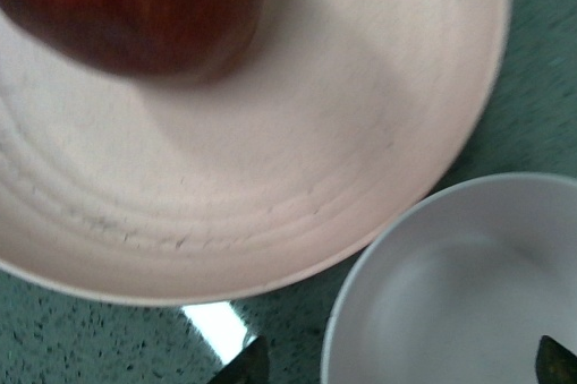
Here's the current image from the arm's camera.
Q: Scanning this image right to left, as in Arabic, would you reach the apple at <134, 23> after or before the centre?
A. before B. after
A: B
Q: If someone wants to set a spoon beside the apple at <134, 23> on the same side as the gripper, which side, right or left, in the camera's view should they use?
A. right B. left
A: A
